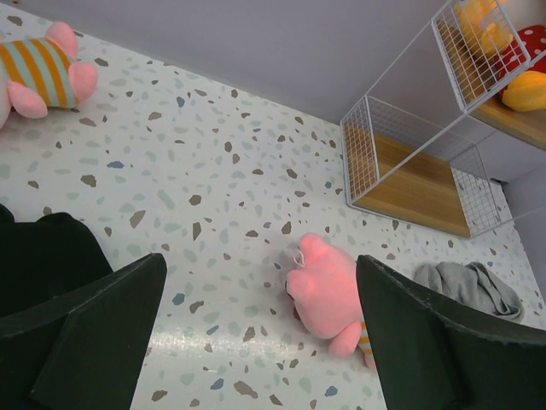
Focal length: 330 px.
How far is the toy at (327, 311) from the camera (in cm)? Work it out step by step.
Real span: about 15.3 cm
Opposite edges: (312, 233), (336, 355)
Span in pixels = sqrt((336 - 312)^2 + (355 - 233)^2) = 124 px
Distance from the camera = focal length * real span / span in pixels = 330 * 15.3 / 124 = 40.7 cm
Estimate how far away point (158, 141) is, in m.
0.471
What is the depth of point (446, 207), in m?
0.678
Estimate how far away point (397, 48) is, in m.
0.540
